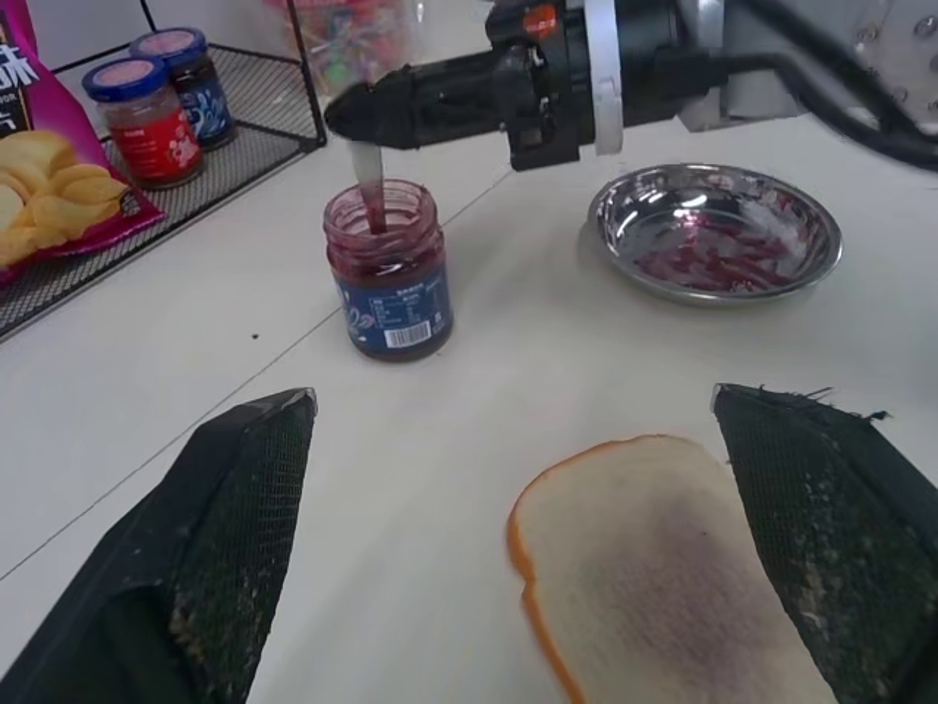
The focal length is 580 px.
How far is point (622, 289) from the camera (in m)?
0.345
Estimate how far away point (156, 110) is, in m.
0.440
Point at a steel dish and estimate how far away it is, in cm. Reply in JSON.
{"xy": [717, 229], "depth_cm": 36.3}
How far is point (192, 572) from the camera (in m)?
0.058
